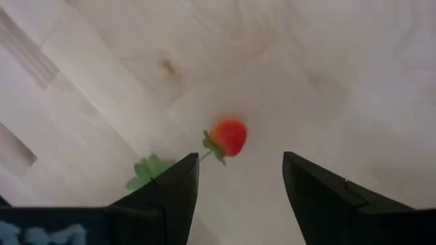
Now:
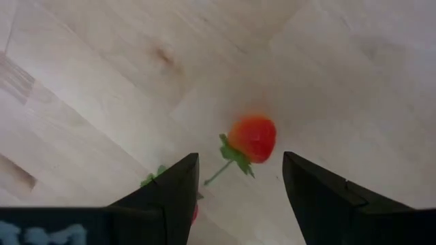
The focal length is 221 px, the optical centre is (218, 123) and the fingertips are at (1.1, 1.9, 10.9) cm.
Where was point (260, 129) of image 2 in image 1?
[235, 130]
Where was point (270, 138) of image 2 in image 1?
[242, 138]
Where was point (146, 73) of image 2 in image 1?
[152, 78]
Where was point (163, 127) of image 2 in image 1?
[159, 121]
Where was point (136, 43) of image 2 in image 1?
[149, 54]
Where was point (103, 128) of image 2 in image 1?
[110, 118]
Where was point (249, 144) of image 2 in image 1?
[226, 141]
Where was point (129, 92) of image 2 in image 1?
[136, 90]
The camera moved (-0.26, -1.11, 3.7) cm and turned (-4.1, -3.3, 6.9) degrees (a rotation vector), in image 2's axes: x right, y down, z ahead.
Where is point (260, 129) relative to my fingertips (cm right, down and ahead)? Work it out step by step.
Match in image 1: (235, 130)
Lens distortion: small
With the camera's turn undone = (235, 130) rotated by (4.1, 3.3, -6.9) degrees = (248, 111)
Disparity in y = 111 - 129 = -18 px
Pixels from centre = 111 - 123 = -12 px
Depth = (focal length × move down - pixels from centre × move ahead) / disparity = (221 × (-1.11) - (-12) × 3.7) / (-18) = (-245.31 - (-44.4)) / (-18) = -200.91 / (-18) = 11.2 cm
Right of the camera = (x - centre x) × depth / focal length = (260 - 218) × 11.2 / 221 = 2.1 cm
Down from the camera = (y - centre y) × depth / focal length = (129 - 123) × 11.2 / 221 = 0.3 cm
From the fingertips = (right, down, depth) - fingertips = (2.1, 0.3, 11.2) - (1.1, 1.9, 10.9) = (1.0, -1.6, 0.3) cm
Would closing now pinch that exact spot? maybe
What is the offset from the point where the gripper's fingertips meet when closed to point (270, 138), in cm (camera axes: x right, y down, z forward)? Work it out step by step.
Match in image 1: (242, 138)
Lens distortion: small
With the camera's turn undone = (242, 138) rotated by (4.1, 3.3, -6.9) degrees = (256, 118)
Disparity in y = 118 - 138 = -20 px
Pixels from centre = 118 - 123 = -5 px
Depth = (focal length × move down - pixels from centre × move ahead) / disparity = (221 × (-1.11) - (-5) × 3.7) / (-20) = (-245.31 - (-18.5)) / (-20) = -226.81 / (-20) = 11.3 cm
Right of the camera = (x - centre x) × depth / focal length = (270 - 218) × 11.3 / 221 = 2.7 cm
Down from the camera = (y - centre y) × depth / focal length = (138 - 123) × 11.3 / 221 = 0.8 cm
From the fingertips = (right, down, depth) - fingertips = (2.7, 0.8, 11.3) - (1.1, 1.9, 10.9) = (1.6, -1.1, 0.4) cm
Would closing now pinch that exact spot? maybe
